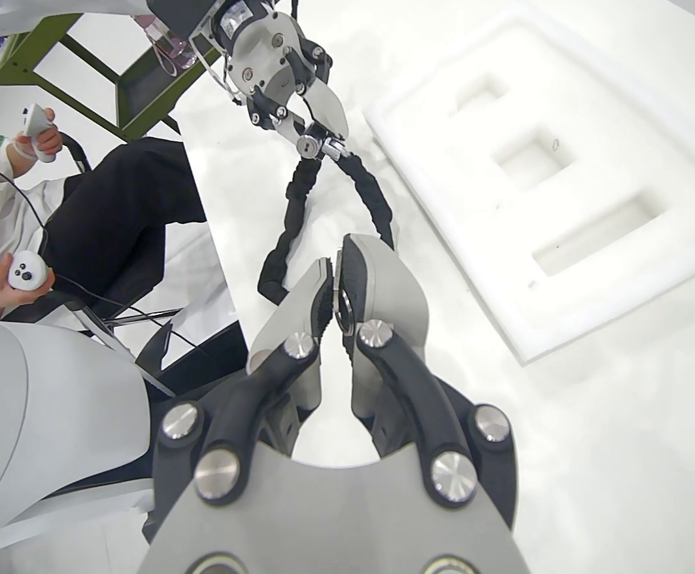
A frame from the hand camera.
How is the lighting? The scene is brightly lit, with the white surfaces looking nearly washed out.
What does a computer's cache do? It keeps frequently used data close at hand so it can be accessed faster.
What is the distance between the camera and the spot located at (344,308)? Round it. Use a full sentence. From the look of it, the spot located at (344,308) is 0.12 m from the camera.
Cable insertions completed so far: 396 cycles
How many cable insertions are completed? 396 cycles of cable insertion have been completed so far.
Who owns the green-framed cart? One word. Unknown
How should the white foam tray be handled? Lift it gently with support from underneath, since foam can dent or crack if squeezed hard.
